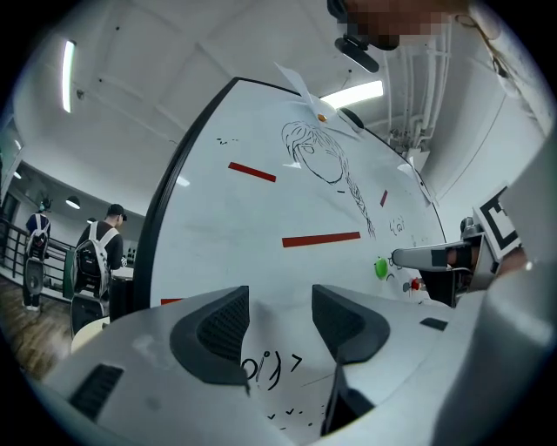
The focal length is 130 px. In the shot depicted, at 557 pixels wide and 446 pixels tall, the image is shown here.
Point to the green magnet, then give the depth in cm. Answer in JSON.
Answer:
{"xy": [380, 267], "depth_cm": 17.0}

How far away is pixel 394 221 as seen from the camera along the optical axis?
244mm

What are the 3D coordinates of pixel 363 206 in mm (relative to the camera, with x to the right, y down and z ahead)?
(151, -29, 215)

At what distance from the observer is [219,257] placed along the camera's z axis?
0.378 feet

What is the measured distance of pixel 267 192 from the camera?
15.8 cm

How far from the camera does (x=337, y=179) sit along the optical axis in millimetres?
216

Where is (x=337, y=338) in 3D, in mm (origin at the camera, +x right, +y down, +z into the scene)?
(34, 70, 60)

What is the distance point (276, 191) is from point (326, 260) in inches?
4.16

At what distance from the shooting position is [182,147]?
140mm

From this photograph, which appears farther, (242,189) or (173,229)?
(242,189)

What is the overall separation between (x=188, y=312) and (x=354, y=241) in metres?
0.201

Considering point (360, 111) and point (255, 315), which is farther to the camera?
point (360, 111)

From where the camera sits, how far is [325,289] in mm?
87

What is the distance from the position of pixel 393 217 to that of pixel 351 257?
194 mm

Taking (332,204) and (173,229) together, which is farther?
(332,204)

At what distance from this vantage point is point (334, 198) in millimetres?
195

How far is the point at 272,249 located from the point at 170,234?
0.105m

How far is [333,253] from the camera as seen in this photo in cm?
15.8
